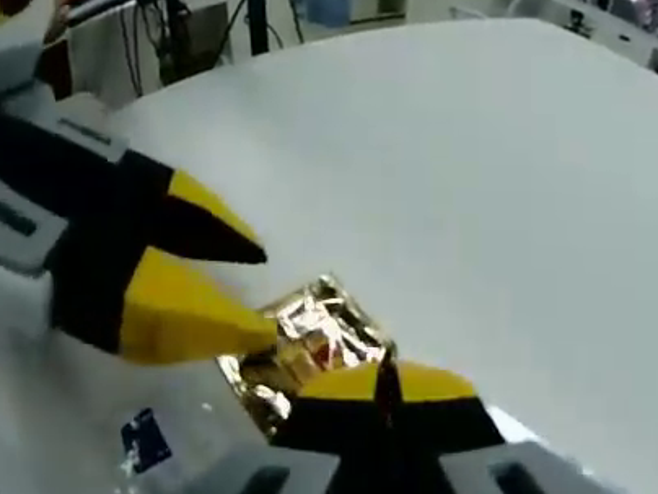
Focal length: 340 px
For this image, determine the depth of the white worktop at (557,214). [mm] roughly 173mm
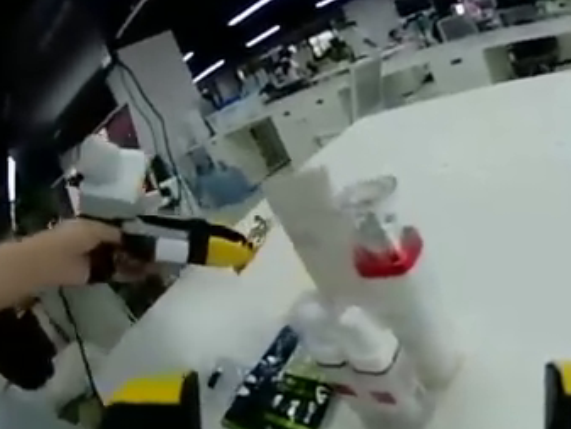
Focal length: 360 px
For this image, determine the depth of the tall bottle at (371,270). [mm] roughly 206mm
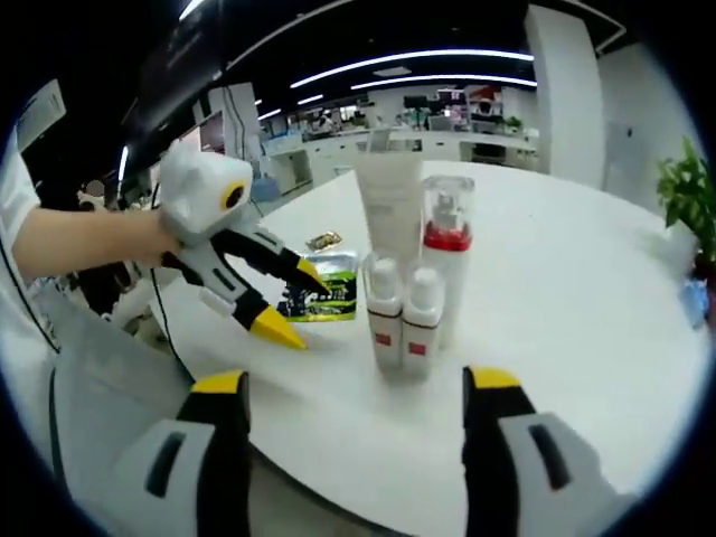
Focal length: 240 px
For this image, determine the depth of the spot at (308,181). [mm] roughly 3767mm
